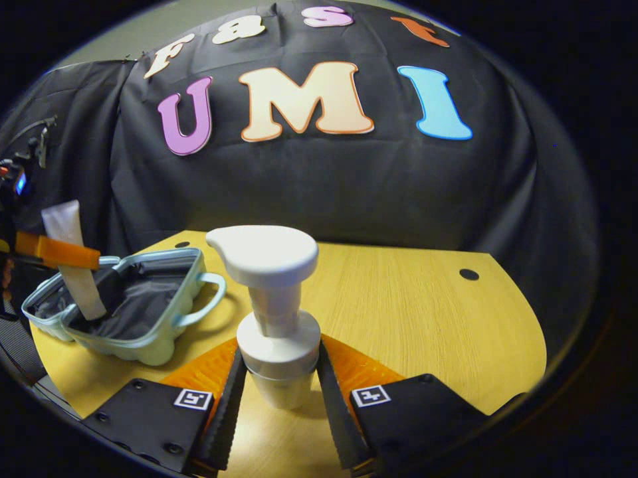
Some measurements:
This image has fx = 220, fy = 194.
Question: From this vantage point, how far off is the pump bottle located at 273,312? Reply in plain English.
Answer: That's 8.3 centimetres.

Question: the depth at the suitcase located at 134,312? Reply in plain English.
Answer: The suitcase located at 134,312 sits about 27.7 centimetres away.

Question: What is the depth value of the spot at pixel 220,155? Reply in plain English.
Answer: Roughly 57.2 centimetres.

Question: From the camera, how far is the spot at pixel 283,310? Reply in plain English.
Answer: Around 8.4 centimetres.

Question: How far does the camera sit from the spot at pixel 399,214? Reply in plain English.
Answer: I'd say 57.3 centimetres.

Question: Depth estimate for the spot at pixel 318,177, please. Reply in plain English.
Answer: The spot at pixel 318,177 sits about 56.7 centimetres away.

